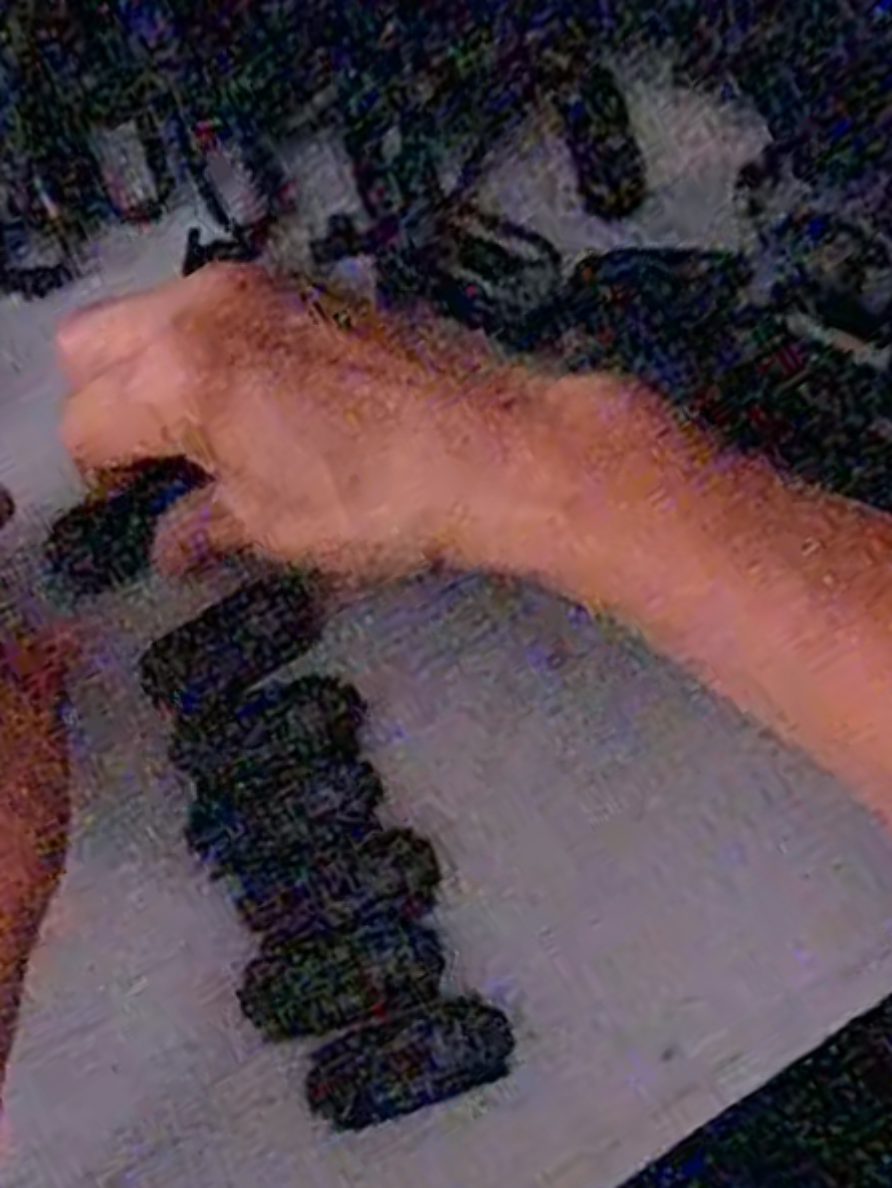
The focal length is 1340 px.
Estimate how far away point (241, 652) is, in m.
0.344
